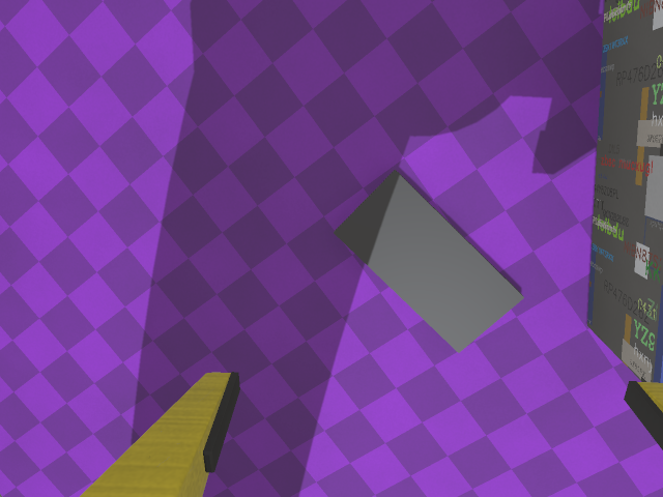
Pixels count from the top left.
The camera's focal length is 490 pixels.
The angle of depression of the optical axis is 75 degrees.
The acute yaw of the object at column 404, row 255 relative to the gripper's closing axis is 43 degrees.
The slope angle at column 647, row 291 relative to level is 90 degrees.
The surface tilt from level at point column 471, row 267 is 0 degrees.
